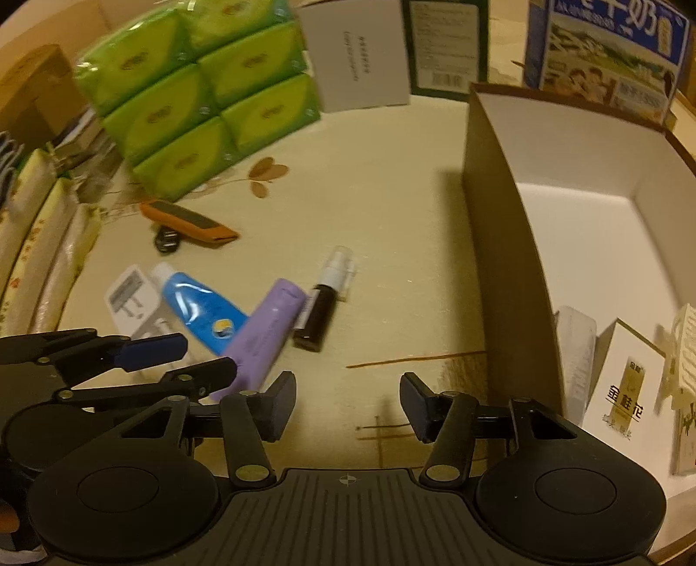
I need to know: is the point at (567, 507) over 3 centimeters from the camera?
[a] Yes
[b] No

a

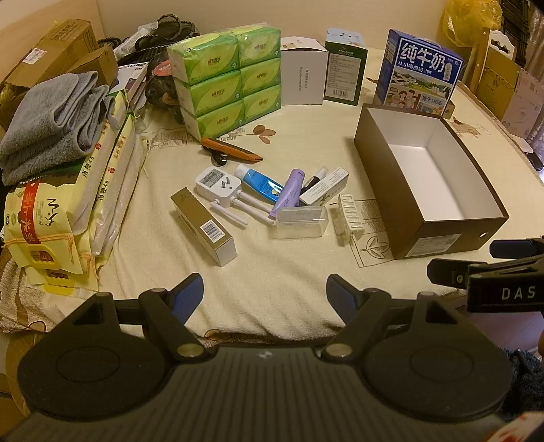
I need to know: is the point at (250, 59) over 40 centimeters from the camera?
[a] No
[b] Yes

b

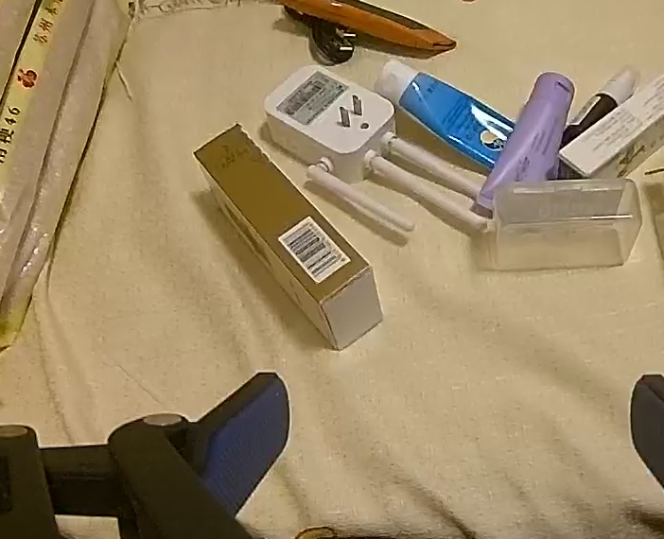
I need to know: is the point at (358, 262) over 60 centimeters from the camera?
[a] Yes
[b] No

b

